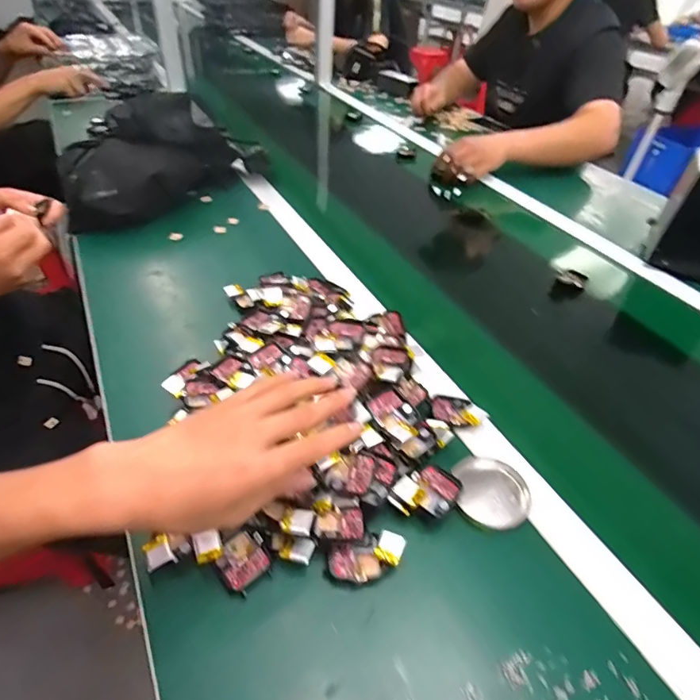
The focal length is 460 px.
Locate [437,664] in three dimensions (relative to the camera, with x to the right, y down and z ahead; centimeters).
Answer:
(5.8, 21.0, 30.1)

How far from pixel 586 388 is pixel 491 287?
795mm

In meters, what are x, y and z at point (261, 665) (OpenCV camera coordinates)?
(-0.059, 0.211, 0.301)

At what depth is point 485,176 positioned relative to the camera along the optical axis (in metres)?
0.898

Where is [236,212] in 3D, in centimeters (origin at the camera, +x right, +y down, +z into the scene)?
(-18.6, -22.4, 75.8)

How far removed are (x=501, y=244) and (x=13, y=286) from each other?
1.244 m

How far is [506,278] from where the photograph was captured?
1.453 m

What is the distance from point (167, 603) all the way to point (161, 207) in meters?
0.590

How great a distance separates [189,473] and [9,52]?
1.563 meters

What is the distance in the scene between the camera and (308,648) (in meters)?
0.307

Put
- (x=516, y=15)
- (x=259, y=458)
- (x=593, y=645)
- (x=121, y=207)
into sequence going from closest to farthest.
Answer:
(x=259, y=458) → (x=593, y=645) → (x=121, y=207) → (x=516, y=15)

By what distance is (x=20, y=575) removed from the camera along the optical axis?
0.900 meters

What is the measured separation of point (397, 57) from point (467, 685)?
2029mm

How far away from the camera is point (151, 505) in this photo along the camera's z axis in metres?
0.274

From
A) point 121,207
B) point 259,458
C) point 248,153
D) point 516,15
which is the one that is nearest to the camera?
point 259,458

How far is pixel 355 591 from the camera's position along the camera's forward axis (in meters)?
0.332

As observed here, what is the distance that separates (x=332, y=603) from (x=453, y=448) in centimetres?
17.3

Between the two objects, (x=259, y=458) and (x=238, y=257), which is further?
(x=238, y=257)

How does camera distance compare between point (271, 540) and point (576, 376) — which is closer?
point (271, 540)

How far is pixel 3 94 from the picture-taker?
1096 mm

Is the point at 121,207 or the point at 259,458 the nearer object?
the point at 259,458

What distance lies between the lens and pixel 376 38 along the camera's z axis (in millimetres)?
1718

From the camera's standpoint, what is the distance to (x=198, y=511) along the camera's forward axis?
0.278 meters
